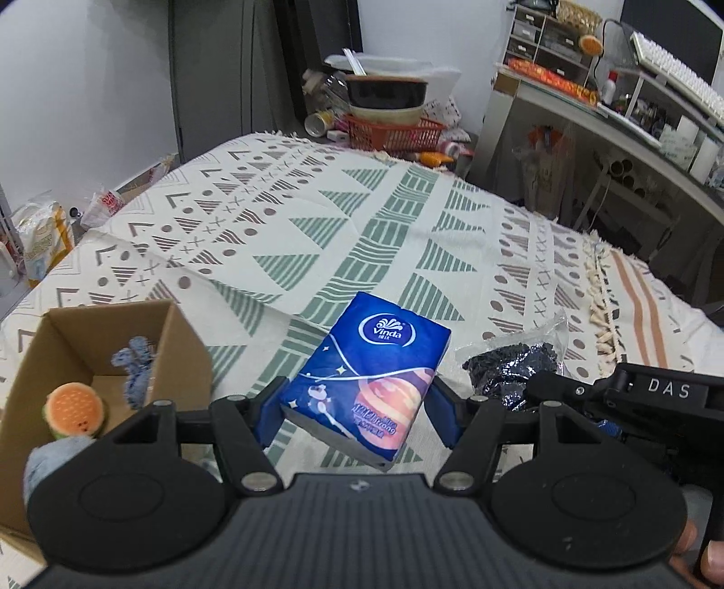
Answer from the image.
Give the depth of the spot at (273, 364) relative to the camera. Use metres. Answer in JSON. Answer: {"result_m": 0.287}
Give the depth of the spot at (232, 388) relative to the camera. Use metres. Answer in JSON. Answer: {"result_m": 0.267}
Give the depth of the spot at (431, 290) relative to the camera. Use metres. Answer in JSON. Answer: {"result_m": 0.352}
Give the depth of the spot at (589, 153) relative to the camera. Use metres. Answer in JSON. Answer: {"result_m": 0.668}
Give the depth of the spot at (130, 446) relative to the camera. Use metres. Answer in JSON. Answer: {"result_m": 0.062}
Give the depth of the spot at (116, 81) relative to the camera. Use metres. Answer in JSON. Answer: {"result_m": 0.852}
